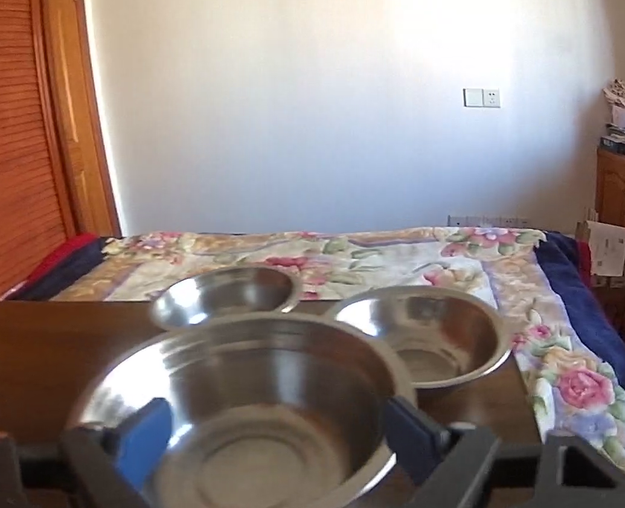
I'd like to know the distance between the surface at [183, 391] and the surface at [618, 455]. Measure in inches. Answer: 24.0in
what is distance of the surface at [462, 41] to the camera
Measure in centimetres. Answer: 178.8cm
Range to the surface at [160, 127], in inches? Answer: 86.5in
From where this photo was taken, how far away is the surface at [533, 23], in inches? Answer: 66.1in
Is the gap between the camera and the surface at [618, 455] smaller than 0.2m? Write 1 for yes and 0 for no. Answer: 0
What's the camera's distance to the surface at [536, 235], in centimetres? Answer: 122.7cm
